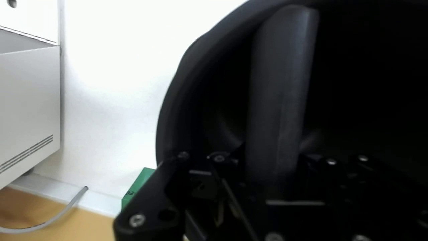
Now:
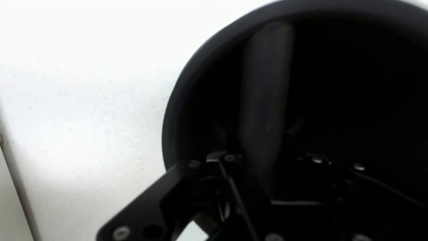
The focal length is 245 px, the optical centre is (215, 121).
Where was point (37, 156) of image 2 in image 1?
[79, 70]
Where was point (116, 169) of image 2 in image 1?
[130, 95]
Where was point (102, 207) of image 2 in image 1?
[112, 119]
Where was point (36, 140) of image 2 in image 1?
[82, 59]
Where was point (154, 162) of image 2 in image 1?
[156, 98]
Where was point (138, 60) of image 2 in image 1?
[167, 27]
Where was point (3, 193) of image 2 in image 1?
[52, 88]
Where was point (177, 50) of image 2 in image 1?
[193, 28]
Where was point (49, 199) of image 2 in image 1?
[78, 103]
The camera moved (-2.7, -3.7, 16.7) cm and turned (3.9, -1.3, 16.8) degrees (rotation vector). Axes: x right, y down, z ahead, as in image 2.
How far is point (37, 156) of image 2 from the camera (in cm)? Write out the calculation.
Match in image 1: (79, 70)
Lens distortion: small
Corrected for the turn = (79, 70) rotated by (-3.9, 1.3, -16.8) degrees = (81, 127)
Disparity in x = 81 - 37 = 44 px
Pixels from centre = 81 - 215 = -134 px
Depth = (focal length · move right - pixels from centre · move ahead) / disparity = (245 · (-2.7) - (-134) · 16.7) / 44 = (-661.5 - (-2237.8)) / 44 = 1576.3 / 44 = 35.8 cm
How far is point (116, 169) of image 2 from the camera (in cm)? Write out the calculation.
Match in image 1: (130, 95)
Lens distortion: small
Corrected for the turn = (130, 95) rotated by (-3.9, 1.3, -16.8) degrees = (135, 136)
Disparity in y = 136 - 169 = -33 px
Pixels from centre = 136 - 121 = 15 px
Depth = (focal length · move down - pixels from centre · move ahead) / disparity = (245 · (-3.7) - 15 · 16.7) / (-33) = (-906.5 - 250.5) / (-33) = -1157 / (-33) = 35.1 cm
